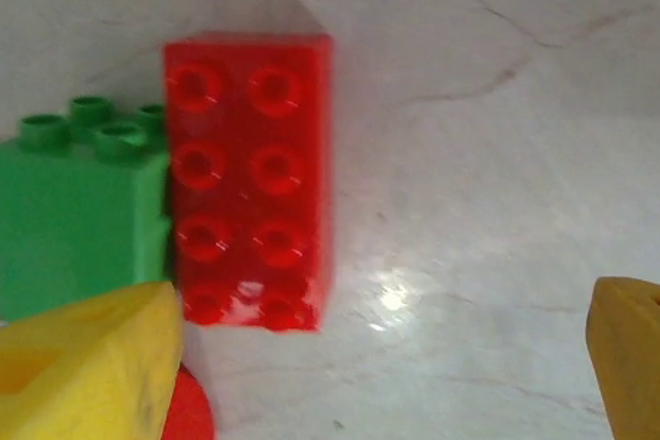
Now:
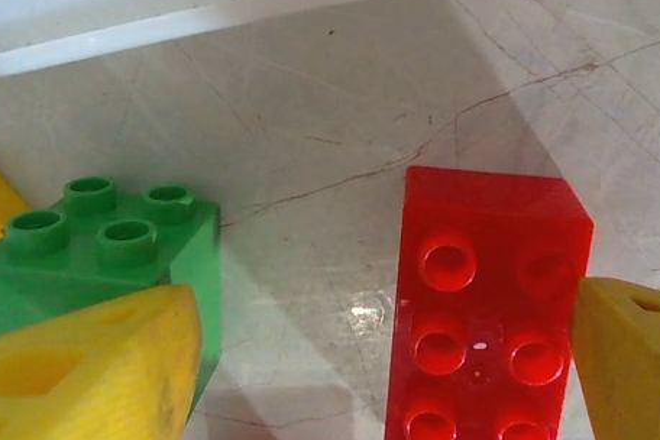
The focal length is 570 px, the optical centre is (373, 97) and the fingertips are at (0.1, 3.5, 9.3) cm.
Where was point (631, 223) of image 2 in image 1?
[374, 61]
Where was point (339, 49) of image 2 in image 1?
out of view
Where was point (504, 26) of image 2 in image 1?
out of view
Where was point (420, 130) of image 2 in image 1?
[184, 1]
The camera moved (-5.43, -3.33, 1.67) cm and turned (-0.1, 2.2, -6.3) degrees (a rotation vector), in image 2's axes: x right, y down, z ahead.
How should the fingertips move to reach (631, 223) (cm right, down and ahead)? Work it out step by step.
Match in image 1: (374, 61)
Lens distortion: small
Corrected for the turn = (374, 61) rotated by (0.1, -2.2, 6.3) degrees = (356, 59)
Shift in x = 356 − 631 = -275 px
Pixels from centre = 356 − 373 = -17 px
Depth = (focal length × move right − pixels from centre × move ahead) / shift = (570 × (-5.43) − (-17) × 1.67) / (-275) = (-3095.1 − (-28.39)) / (-275) = -3066.71 / (-275) = 11.2 cm
Right of the camera = (x − centre x) × depth / focal length = (631 − 373) × 11.2 / 570 = 5.1 cm
Down from the camera = (y − centre y) × depth / focal length = (223 − 97) × 11.2 / 570 = 2.5 cm
Offset = (right, down, depth) − fingertips = (5.1, 2.5, 11.2) − (0.1, 3.5, 9.3) = (5.0, -1.0, 1.9) cm
Between the fingers? no
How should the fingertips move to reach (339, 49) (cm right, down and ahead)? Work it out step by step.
Match in image 1: out of view, so can't triangulate
Estimated depth ≈ 10.9 cm
Right of the camera = (x − centre x) × depth / focal length = (339 − 373) × 10.9 / 570 = -0.7 cm
Down from the camera = (y − centre y) × depth / focal length = (49 − 97) × 10.9 / 570 = -0.9 cm
Offset = (right, down, depth) − fingertips = (-0.7, -0.9, 10.9) − (0.1, 3.5, 9.3) = (-0.8, -4.4, 1.6) cm
Between the fingers? no
